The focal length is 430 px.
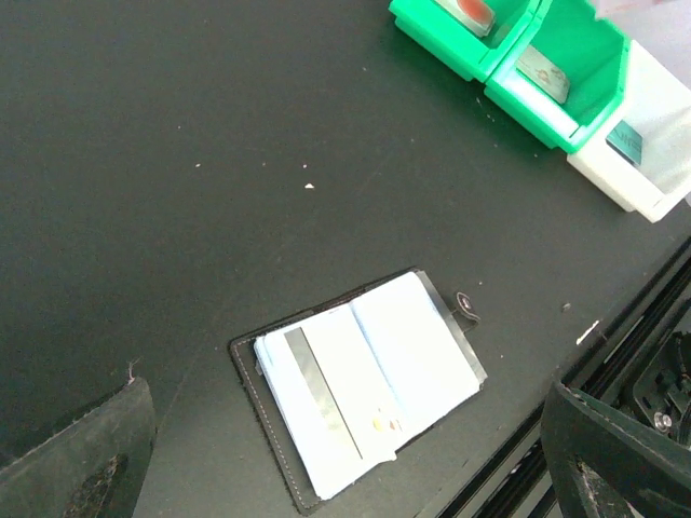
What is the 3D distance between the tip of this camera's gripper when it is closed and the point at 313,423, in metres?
0.156

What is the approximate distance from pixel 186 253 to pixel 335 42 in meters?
0.256

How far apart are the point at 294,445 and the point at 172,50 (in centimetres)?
29.2

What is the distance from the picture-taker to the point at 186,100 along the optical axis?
0.302m

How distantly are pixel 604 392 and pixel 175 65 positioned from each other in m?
0.431

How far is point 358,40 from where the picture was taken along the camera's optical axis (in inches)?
16.06

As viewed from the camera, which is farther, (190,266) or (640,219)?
(640,219)

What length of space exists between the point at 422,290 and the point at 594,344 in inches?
7.32

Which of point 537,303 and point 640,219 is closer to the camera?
point 537,303

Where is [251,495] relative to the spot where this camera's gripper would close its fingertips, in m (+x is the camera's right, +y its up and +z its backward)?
(-0.051, -0.091, -0.128)

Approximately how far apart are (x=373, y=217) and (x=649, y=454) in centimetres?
27.6

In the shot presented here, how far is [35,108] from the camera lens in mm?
257

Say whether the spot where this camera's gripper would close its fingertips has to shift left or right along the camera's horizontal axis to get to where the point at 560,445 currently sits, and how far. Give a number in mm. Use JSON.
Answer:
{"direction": "right", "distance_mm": 44}

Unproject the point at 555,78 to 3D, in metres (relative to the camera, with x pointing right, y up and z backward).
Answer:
(0.262, 0.231, -0.526)

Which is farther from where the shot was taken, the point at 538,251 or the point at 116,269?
the point at 538,251

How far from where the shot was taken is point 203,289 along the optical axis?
256mm

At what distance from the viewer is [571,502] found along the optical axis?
3.24 inches

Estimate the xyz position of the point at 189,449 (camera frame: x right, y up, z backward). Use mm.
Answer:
(-82, -98, -220)

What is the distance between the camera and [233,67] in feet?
1.092

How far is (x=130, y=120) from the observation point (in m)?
0.279

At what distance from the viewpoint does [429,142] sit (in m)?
0.391

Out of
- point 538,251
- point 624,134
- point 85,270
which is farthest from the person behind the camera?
point 624,134

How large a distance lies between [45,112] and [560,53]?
0.555m

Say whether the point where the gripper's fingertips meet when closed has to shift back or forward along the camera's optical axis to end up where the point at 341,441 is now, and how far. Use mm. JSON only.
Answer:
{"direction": "forward", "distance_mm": 146}

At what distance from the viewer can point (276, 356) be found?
0.806ft

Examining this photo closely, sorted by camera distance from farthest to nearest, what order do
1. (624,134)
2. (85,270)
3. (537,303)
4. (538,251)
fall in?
1. (624,134)
2. (538,251)
3. (537,303)
4. (85,270)

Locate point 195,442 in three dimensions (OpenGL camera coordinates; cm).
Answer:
(-8.0, -9.5, -22.3)
